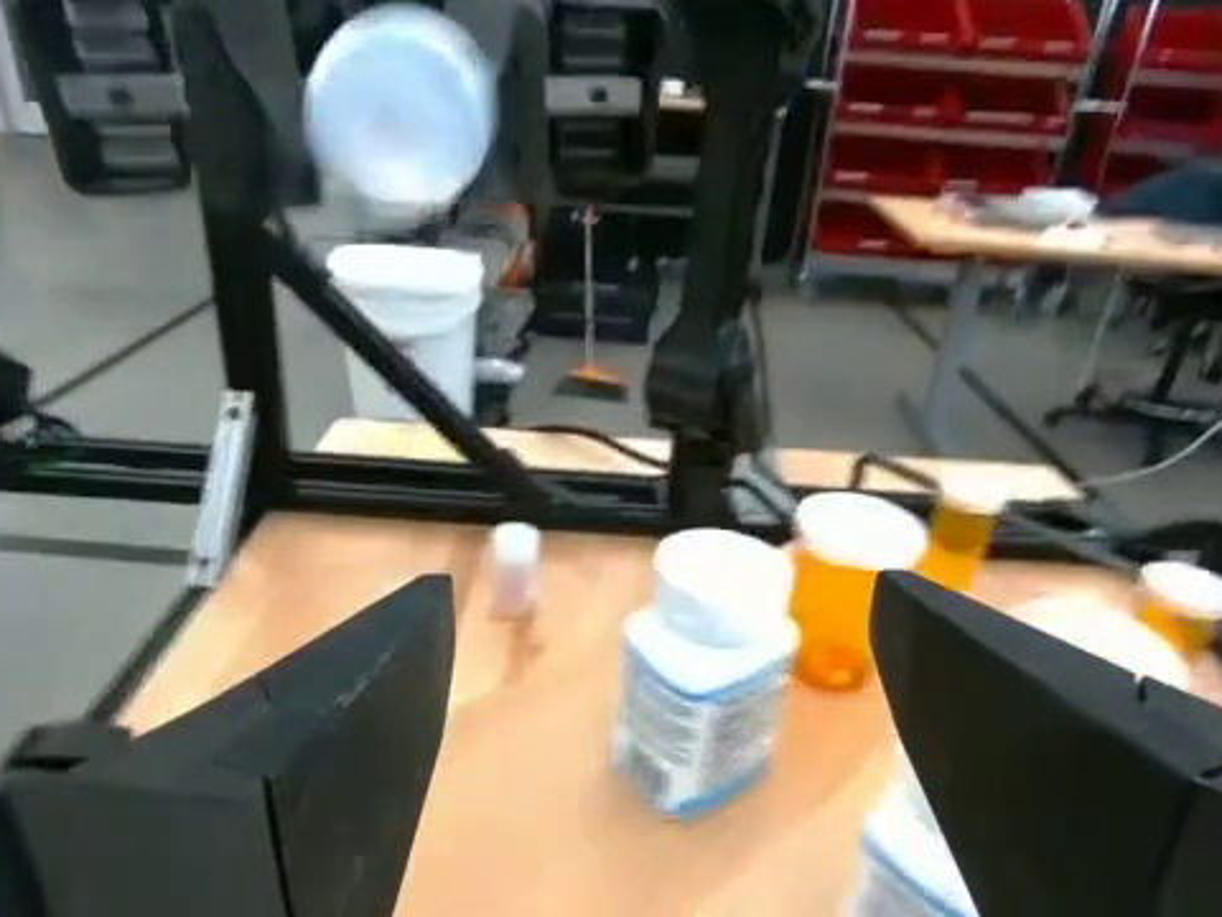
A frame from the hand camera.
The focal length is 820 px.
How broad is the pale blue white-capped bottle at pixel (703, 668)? I'd say 5.0 centimetres.
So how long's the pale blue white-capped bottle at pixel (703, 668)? I'd put the pale blue white-capped bottle at pixel (703, 668) at 9.0 centimetres.
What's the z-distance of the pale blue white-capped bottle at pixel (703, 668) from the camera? About 23.4 centimetres from the camera.
